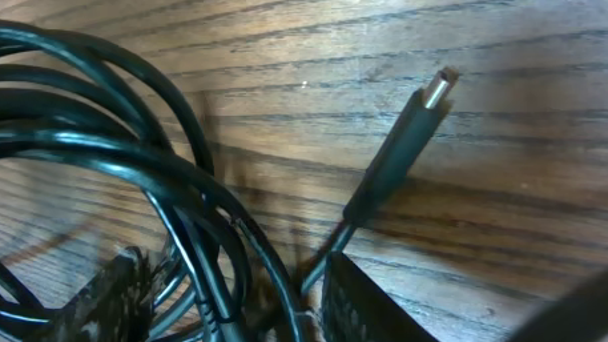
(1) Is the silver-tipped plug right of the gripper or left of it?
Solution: right
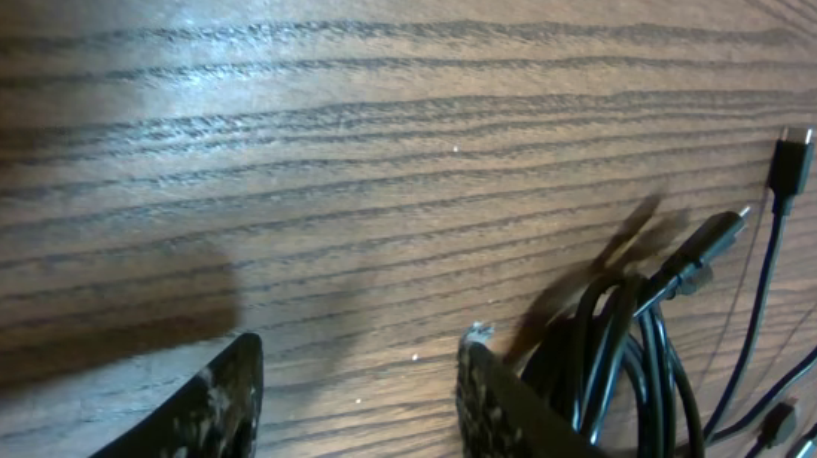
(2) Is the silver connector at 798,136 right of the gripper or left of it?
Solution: right
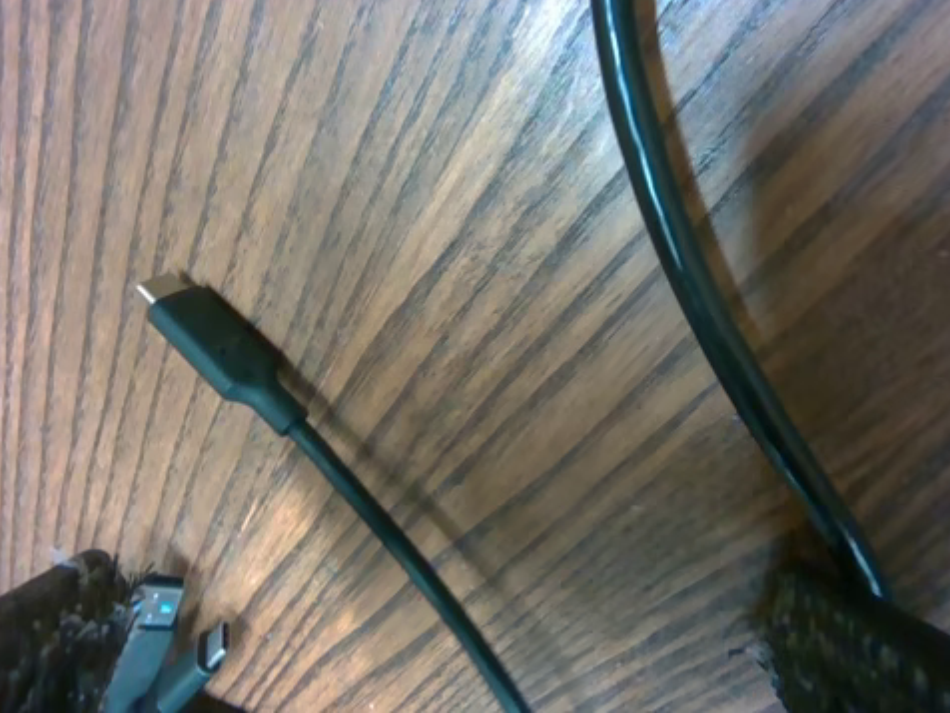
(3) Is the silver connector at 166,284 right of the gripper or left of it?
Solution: left
